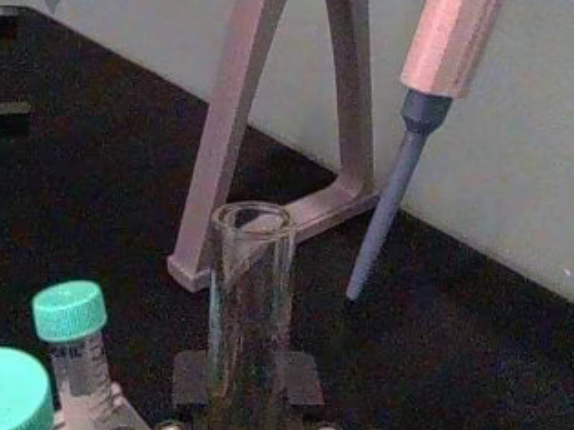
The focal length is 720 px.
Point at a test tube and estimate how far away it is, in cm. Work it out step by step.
Location: (245, 383)
Edge pixels: (208, 360), (284, 362)
Apparent size = sqrt((284 - 208)^2 + (362 - 360)^2) = 76 px
Real size ≈ 1.5 cm
Depth = focal length * real size / apparent size = 720 * 1.5 / 76 = 14.2 cm
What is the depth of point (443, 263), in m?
0.449
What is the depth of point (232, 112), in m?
0.381
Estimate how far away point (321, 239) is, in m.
0.467
